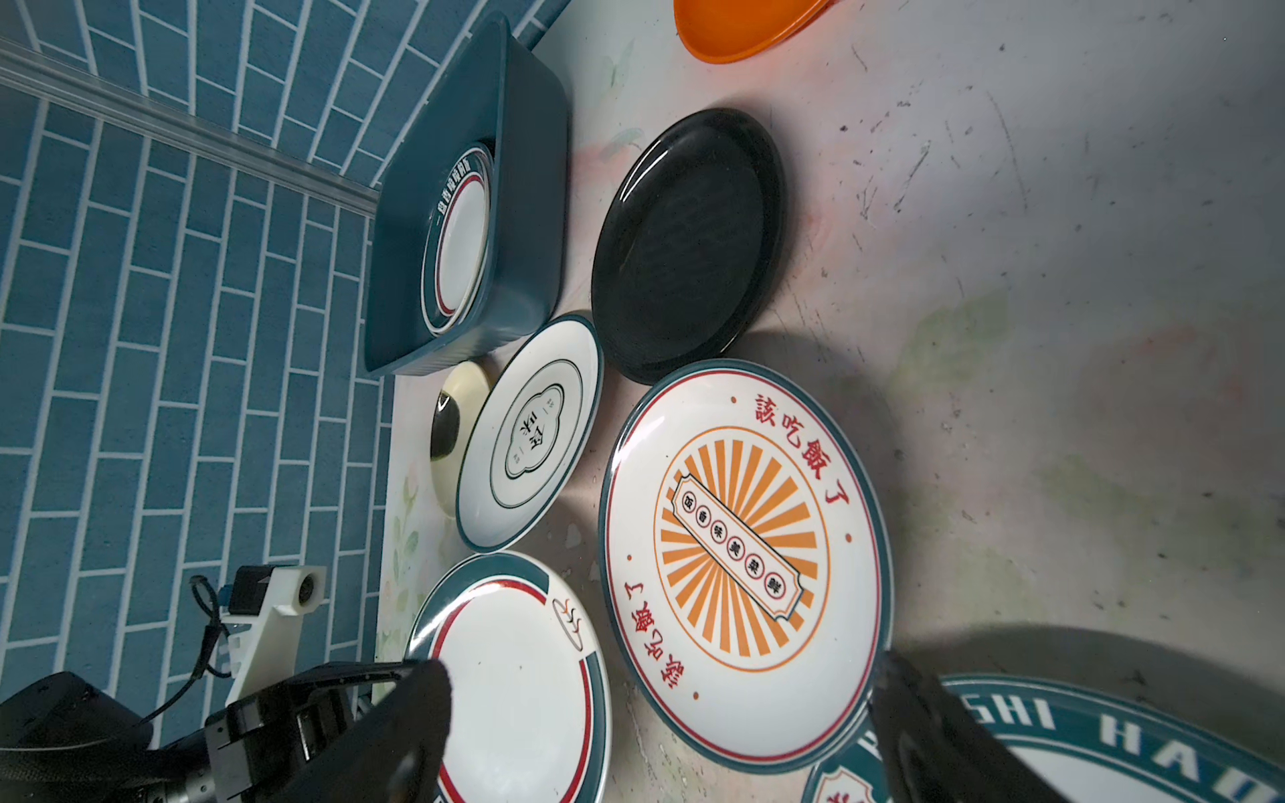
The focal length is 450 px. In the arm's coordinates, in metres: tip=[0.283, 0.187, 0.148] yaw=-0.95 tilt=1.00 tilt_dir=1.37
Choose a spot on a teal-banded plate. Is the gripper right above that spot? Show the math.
Teal-banded plate: pixel (1104, 748)
Where the gripper would land: (871, 604)
Gap right in the image ≈ 0.061 m
Gap up in the image ≈ -0.032 m
Image right, in the arm's axes = (cos(yaw), sin(yaw)) = (cos(-0.95), sin(-0.95)) = (0.582, -0.813)
Image up, in the arm's axes = (-sin(yaw), cos(yaw)) = (0.813, 0.582)
Move = gap right * image right + gap up * image up = 0.061 * (0.582, -0.813) + (-0.032) * (0.813, 0.582) = (0.009, -0.068) m
Goal = tip + move = (0.283, 0.187) + (0.009, -0.068) = (0.292, 0.119) m
Length of the move = sqrt(0.009^2 + (-0.068)^2) = 0.069 m
Lined up (within 0.02 m)? 0.069 >= 0.02, so no
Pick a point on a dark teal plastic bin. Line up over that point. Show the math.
Dark teal plastic bin: pixel (502, 98)
Where the gripper would land: (871, 604)
Gap right in the image ≈ -0.206 m
Gap up in the image ≈ 0.316 m
Image right, in the arm's axes = (cos(yaw), sin(yaw)) = (cos(-0.95), sin(-0.95)) = (0.582, -0.813)
Image up, in the arm's axes = (-sin(yaw), cos(yaw)) = (0.813, 0.582)
Move = gap right * image right + gap up * image up = -0.206 * (0.582, -0.813) + 0.316 * (0.813, 0.582) = (0.137, 0.351) m
Goal = tip + move = (0.283, 0.187) + (0.137, 0.351) = (0.420, 0.538) m
Length of the move = sqrt(0.137^2 + 0.351^2) = 0.377 m
Already lined up (within 0.02 m)? 0.377 >= 0.02, so no
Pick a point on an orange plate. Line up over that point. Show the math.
Orange plate: pixel (725, 29)
Where the gripper would land: (871, 604)
Gap right in the image ≈ -0.054 m
Gap up in the image ≈ 0.298 m
Image right, in the arm's axes = (cos(yaw), sin(yaw)) = (cos(-0.95), sin(-0.95)) = (0.582, -0.813)
Image up, in the arm's axes = (-sin(yaw), cos(yaw)) = (0.813, 0.582)
Move = gap right * image right + gap up * image up = -0.054 * (0.582, -0.813) + 0.298 * (0.813, 0.582) = (0.211, 0.217) m
Goal = tip + move = (0.283, 0.187) + (0.211, 0.217) = (0.494, 0.404) m
Length of the move = sqrt(0.211^2 + 0.217^2) = 0.303 m
Already lined up (within 0.02 m)? 0.303 >= 0.02, so no
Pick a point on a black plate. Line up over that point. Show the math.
Black plate: pixel (693, 227)
Where the gripper would land: (871, 604)
Gap right in the image ≈ -0.087 m
Gap up in the image ≈ 0.193 m
Image right, in the arm's axes = (cos(yaw), sin(yaw)) = (cos(-0.95), sin(-0.95)) = (0.582, -0.813)
Image up, in the arm's axes = (-sin(yaw), cos(yaw)) = (0.813, 0.582)
Move = gap right * image right + gap up * image up = -0.087 * (0.582, -0.813) + 0.193 * (0.813, 0.582) = (0.106, 0.183) m
Goal = tip + move = (0.283, 0.187) + (0.106, 0.183) = (0.389, 0.370) m
Length of the move = sqrt(0.106^2 + 0.183^2) = 0.211 m
Already lined up (within 0.02 m)? 0.211 >= 0.02, so no
